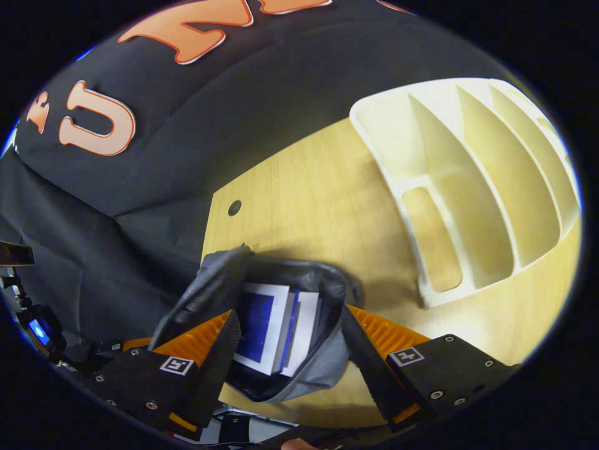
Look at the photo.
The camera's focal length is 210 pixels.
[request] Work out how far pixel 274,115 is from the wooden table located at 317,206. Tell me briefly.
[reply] It comes to 10.9 inches.
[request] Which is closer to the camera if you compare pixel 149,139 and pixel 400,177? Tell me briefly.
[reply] Pixel 400,177 is in front.
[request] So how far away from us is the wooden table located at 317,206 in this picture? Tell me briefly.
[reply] About 16.0 inches.
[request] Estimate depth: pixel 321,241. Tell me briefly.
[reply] Roughly 14.4 inches.
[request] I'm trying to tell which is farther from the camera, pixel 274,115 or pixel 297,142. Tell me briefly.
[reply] The farther one is pixel 297,142.
